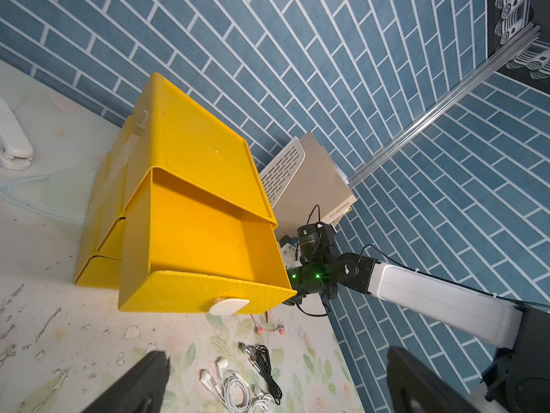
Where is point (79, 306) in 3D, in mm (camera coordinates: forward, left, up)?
(295, 254, -122)

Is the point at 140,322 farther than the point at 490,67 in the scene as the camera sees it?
No

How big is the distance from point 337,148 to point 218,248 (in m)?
0.662

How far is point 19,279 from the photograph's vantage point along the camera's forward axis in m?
0.270

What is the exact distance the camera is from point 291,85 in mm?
653

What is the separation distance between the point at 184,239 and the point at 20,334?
191mm

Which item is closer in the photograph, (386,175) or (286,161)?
(286,161)

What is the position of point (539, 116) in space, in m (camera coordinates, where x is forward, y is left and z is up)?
(0.649, -0.727, 0.232)

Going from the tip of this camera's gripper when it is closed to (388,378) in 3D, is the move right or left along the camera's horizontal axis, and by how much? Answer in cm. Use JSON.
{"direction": "right", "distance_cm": 4.3}

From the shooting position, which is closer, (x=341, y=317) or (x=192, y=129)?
(x=192, y=129)

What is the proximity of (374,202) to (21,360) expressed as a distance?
2.991ft

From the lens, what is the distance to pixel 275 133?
745 mm

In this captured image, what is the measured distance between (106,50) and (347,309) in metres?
0.925

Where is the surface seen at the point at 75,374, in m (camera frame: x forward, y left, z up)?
(0.254, 0.228, -0.180)

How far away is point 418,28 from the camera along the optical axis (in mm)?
638

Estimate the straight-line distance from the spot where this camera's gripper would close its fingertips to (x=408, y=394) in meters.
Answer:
0.048

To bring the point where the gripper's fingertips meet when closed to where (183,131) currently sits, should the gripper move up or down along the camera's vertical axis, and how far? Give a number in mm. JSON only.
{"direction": "up", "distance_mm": 143}

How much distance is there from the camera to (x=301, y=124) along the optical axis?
74.9 centimetres

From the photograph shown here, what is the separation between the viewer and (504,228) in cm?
60.5

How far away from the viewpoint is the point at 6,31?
1.453 ft

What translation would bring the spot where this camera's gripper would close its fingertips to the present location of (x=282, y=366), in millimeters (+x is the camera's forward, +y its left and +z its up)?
(392, -16, -270)

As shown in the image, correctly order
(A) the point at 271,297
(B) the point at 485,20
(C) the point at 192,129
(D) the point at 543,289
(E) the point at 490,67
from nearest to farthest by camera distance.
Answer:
(A) the point at 271,297, (C) the point at 192,129, (D) the point at 543,289, (B) the point at 485,20, (E) the point at 490,67

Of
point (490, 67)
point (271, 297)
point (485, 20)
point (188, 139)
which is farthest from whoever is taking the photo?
point (490, 67)

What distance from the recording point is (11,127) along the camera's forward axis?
0.335m

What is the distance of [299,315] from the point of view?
2.105ft

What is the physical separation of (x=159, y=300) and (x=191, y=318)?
0.236 meters

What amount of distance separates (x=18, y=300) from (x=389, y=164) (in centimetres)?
99.2
